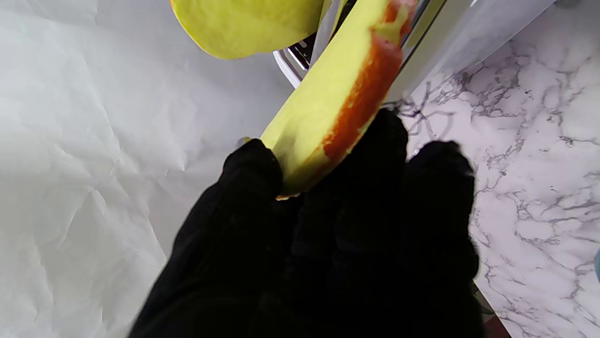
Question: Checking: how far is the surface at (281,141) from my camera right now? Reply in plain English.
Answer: In camera coordinates, the surface at (281,141) has a depth of 14.6 centimeters.

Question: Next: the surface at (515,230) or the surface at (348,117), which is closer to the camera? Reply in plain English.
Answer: Of the two, the surface at (515,230) and the surface at (348,117), the one nearest the camera is the surface at (348,117).

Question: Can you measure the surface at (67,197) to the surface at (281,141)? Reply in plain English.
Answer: The 3D distance between the surface at (67,197) and the surface at (281,141) comes to 72.5 centimeters.

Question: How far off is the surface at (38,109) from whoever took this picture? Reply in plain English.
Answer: The camera sees the surface at (38,109) at a depth of 63.2 centimeters.

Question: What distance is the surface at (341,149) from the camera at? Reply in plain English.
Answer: The range from the camera to the surface at (341,149) is 9.4 centimeters.

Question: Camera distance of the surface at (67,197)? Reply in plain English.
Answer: As far as I can tell, the surface at (67,197) is 62.9 centimeters from the camera.

